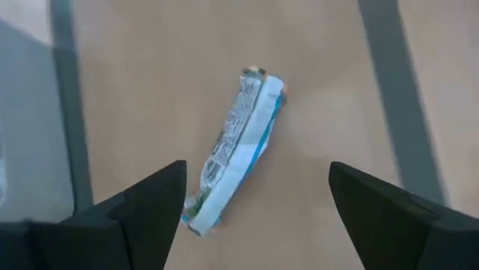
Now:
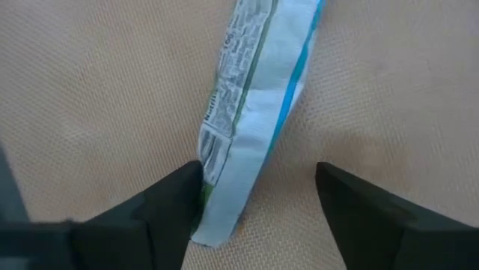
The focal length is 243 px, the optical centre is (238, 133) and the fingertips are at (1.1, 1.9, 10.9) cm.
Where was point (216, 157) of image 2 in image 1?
[216, 174]
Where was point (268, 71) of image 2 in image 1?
[249, 136]
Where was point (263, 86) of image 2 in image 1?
[246, 142]
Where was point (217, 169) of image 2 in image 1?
[216, 180]
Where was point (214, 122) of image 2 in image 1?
[217, 156]
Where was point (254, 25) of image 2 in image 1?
[244, 113]
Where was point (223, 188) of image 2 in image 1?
[216, 192]
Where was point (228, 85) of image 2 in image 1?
[228, 140]
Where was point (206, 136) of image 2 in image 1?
[211, 163]
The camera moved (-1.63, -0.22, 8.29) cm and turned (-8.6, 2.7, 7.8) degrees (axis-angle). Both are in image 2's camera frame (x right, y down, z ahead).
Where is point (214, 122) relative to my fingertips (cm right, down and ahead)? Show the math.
Same point in image 1: (217, 156)
Lens distortion: small, but the shift is too small to rely on once the turn is undone
Depth by eye ≈ 10.0 cm
Right of the camera = (x - centre x) · depth / focal length = (214 - 238) · 10.0 / 243 = -1.0 cm
Down from the camera = (y - centre y) · depth / focal length = (122 - 133) · 10.0 / 243 = -0.5 cm
Offset = (right, down, depth) - fingertips = (-1.0, -0.5, 10.0) - (1.1, 1.9, 10.9) = (-2.1, -2.4, -0.9) cm
Is that point where the fingertips would close? no
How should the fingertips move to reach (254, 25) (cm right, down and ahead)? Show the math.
Same point in image 1: (244, 113)
Lens distortion: small
With the camera's turn undone = (244, 113) rotated by (8.6, -2.7, -7.8) degrees = (227, 76)
Disparity in y = 76 - 25 = 51 px
Pixels from centre = 76 - 133 = -57 px
Depth = (focal length · move down - pixels from centre · move ahead) / disparity = (243 · (-0.22) - (-57) · 8.29) / 51 = (-53.46 - (-472.53)) / 51 = 419.07 / 51 = 8.2 cm
Right of the camera = (x - centre x) · depth / focal length = (254 - 238) · 8.2 / 243 = 0.5 cm
Down from the camera = (y - centre y) · depth / focal length = (25 - 133) · 8.2 / 243 = -3.6 cm
Offset = (right, down, depth) - fingertips = (0.5, -3.6, 8.2) - (1.1, 1.9, 10.9) = (-0.6, -5.5, -2.7) cm
Is that point where the fingertips would close? no
